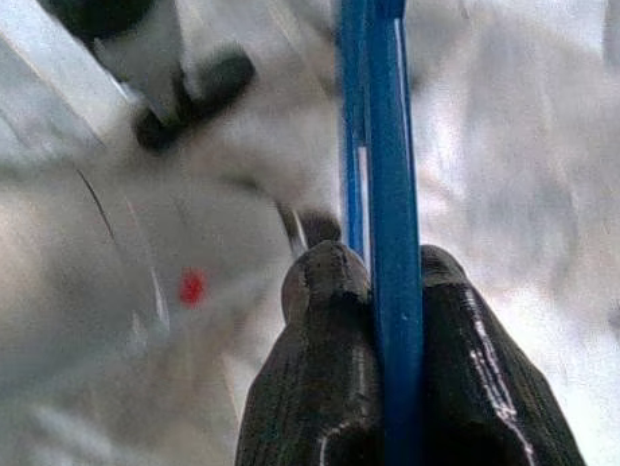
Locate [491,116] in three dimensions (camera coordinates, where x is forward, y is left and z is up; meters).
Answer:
(0.696, -0.232, 0.149)

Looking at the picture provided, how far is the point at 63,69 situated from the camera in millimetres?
772

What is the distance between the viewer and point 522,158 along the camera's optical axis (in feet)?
2.268

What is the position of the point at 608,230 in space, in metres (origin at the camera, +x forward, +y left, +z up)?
(0.680, -0.382, 0.003)

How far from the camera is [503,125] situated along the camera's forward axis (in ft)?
2.280

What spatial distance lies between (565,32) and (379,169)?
0.739 metres

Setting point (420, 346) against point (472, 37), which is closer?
point (420, 346)

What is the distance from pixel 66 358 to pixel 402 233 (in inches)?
5.98

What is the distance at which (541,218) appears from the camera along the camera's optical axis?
2.255ft

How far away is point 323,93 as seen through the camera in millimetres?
711

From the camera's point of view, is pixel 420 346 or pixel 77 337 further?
pixel 77 337

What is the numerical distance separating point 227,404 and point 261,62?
449 mm

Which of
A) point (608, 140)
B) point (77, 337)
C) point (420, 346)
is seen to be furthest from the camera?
point (608, 140)

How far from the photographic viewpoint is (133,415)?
745 mm

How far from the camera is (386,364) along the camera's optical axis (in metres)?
0.065

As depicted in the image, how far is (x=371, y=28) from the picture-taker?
0.283ft

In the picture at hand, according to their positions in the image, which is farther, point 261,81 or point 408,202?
point 261,81

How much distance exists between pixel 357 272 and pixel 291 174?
0.634 metres

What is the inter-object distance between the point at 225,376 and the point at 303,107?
0.366 metres

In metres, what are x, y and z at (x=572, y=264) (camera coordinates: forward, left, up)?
(0.683, -0.336, -0.040)

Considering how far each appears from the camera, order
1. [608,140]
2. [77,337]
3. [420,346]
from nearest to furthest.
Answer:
[420,346] → [77,337] → [608,140]

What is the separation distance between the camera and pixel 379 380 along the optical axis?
0.064 meters

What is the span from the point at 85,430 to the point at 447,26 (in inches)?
28.41
